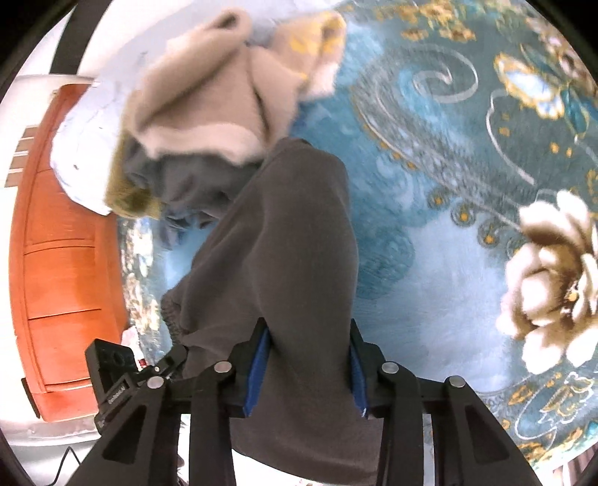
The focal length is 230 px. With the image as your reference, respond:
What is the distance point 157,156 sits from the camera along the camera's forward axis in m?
0.20

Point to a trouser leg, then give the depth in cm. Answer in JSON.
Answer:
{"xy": [292, 243], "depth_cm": 10.8}

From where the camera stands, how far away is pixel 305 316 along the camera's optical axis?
0.334 feet

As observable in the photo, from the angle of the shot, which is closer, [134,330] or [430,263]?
[430,263]

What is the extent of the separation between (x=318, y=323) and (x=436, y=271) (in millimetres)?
106

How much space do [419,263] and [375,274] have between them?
3.7 cm

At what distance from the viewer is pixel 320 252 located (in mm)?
107

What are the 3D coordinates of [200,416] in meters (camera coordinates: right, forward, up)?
(-0.029, 0.051, -0.045)

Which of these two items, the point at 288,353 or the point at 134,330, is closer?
the point at 288,353

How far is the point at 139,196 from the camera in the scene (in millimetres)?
257

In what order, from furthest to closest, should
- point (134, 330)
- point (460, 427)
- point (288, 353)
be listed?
point (134, 330)
point (288, 353)
point (460, 427)

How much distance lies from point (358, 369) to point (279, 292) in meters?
0.05

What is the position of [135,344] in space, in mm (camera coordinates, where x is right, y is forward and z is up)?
(-672, 715, -334)

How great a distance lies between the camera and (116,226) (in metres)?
0.76

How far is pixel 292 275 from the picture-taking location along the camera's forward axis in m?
0.10

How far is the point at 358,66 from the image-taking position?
0.16 m

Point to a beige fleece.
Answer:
(209, 97)

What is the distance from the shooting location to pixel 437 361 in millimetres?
146

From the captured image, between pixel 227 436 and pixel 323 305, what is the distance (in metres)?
0.07
